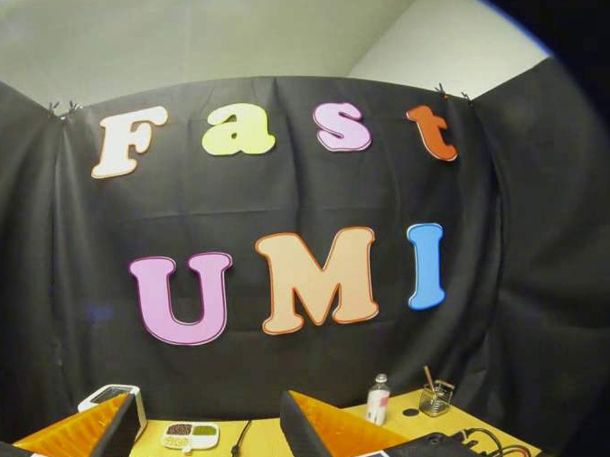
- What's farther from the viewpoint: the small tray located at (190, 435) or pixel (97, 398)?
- The small tray located at (190, 435)
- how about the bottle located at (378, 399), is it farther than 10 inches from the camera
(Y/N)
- Y
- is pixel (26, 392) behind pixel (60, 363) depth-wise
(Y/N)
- N
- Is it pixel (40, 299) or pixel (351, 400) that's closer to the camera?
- Pixel (40, 299)
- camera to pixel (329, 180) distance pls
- ~33.2 inches
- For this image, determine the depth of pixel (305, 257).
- ~30.4 inches
